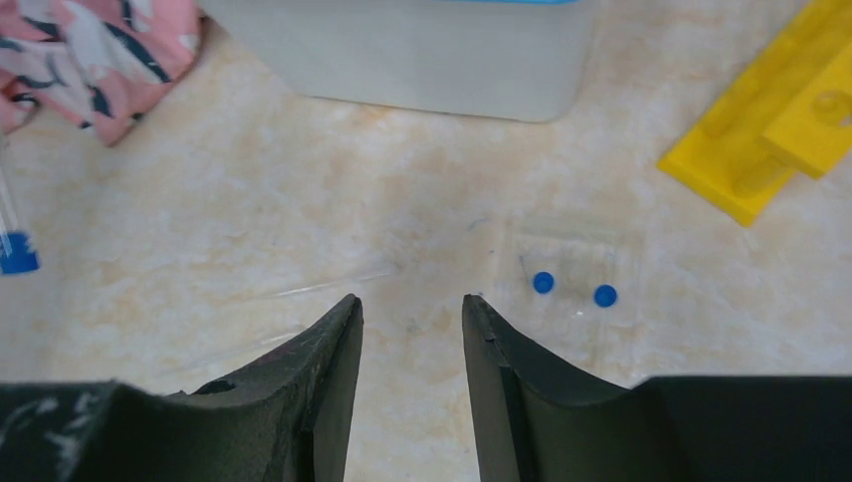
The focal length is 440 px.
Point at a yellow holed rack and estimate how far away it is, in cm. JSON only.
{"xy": [773, 131], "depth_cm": 23.9}
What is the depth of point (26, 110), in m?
0.51
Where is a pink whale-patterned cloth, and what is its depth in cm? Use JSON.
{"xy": [95, 54], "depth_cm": 44.1}
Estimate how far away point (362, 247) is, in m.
0.38
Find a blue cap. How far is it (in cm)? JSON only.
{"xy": [19, 258], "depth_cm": 18.0}
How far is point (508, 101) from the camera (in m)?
0.34
